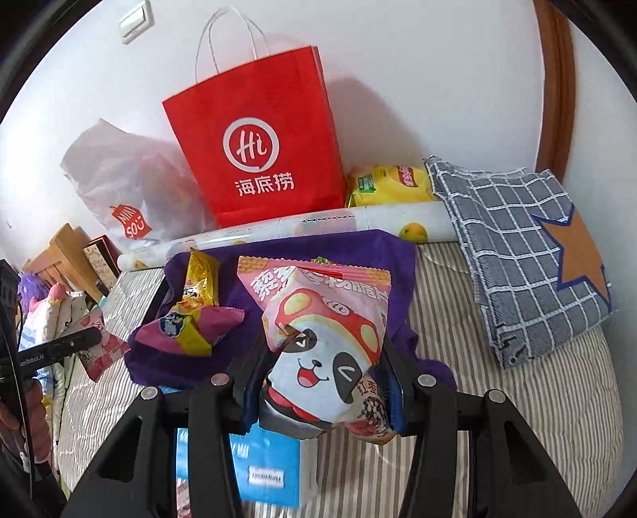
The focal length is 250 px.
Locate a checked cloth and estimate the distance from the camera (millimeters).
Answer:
(513, 247), 248 millimeters

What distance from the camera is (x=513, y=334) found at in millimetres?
186

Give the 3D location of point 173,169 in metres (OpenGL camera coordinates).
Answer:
(-0.277, 0.186, -0.363)

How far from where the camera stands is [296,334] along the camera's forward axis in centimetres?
8.5

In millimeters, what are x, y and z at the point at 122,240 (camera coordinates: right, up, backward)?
(-433, 66, -395)

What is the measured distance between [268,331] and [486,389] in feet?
0.74

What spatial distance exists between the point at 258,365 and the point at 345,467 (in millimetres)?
166

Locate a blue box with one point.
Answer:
(266, 466)

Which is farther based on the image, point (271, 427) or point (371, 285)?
point (371, 285)

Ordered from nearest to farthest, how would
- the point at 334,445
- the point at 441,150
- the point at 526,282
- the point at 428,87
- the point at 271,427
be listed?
the point at 271,427, the point at 334,445, the point at 526,282, the point at 428,87, the point at 441,150

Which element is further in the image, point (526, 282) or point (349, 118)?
point (349, 118)

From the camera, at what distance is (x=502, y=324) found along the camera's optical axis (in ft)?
0.63

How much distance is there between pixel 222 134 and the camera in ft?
0.93

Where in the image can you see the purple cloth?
[350,247]

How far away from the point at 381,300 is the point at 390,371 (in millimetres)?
33

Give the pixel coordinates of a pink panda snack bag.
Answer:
[326, 339]

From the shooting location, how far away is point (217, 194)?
364mm

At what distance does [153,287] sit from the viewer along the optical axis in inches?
14.91

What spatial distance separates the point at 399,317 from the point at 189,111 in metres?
0.37

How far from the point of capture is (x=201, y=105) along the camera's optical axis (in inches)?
9.73

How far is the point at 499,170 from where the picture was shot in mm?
394
